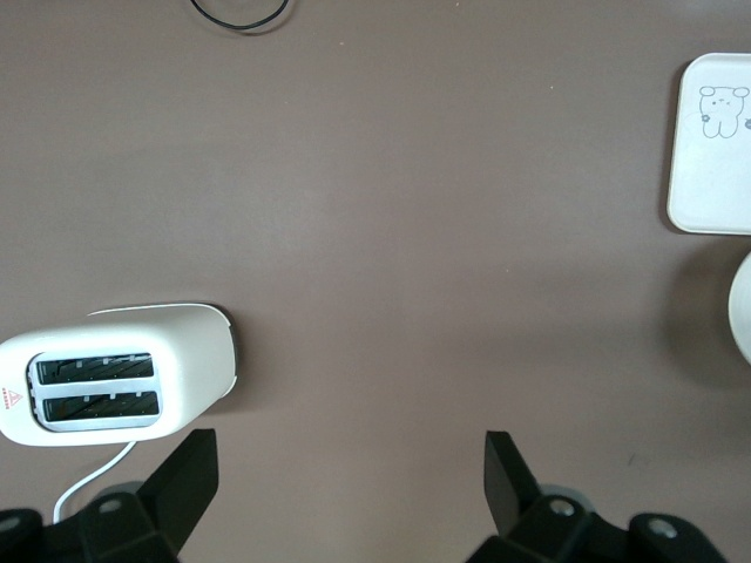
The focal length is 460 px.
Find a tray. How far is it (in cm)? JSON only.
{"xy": [709, 151], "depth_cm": 57.8}
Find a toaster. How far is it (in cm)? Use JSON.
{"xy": [119, 375], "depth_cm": 48.5}
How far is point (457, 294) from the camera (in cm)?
61.0
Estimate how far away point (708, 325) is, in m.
0.601
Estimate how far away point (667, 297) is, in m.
0.599
